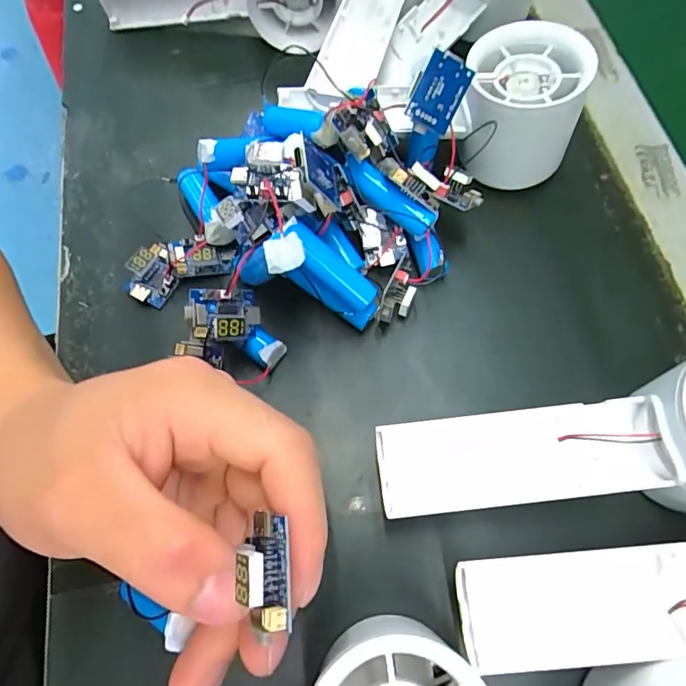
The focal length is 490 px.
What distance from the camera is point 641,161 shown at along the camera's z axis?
0.903 feet

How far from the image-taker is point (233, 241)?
0.249 m

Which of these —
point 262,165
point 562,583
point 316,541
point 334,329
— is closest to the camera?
point 316,541

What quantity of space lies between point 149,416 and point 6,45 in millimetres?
1905

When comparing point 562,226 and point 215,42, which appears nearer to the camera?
point 562,226

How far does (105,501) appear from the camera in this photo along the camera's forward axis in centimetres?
12.6

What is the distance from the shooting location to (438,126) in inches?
8.70

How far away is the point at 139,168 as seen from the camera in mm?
281

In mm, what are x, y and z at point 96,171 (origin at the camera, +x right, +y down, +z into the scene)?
(-141, -98, 280)

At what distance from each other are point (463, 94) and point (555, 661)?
0.731 feet

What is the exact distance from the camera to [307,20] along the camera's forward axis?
0.996 feet

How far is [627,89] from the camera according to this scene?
0.297 m

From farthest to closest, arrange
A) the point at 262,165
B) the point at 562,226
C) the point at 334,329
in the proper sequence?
the point at 562,226, the point at 334,329, the point at 262,165

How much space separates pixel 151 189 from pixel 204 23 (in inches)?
5.49

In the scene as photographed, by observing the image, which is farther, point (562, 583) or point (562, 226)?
point (562, 226)

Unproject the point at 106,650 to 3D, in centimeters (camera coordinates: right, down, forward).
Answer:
(-9.4, 12.2, 19.4)

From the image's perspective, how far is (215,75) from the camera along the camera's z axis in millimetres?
320

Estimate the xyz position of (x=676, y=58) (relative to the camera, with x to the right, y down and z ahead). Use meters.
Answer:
(0.254, -0.216, 0.372)

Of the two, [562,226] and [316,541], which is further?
[562,226]

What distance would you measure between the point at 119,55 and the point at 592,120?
1.004 feet

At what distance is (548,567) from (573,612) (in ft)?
0.051

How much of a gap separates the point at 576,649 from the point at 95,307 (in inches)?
9.80

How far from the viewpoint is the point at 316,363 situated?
0.231 meters
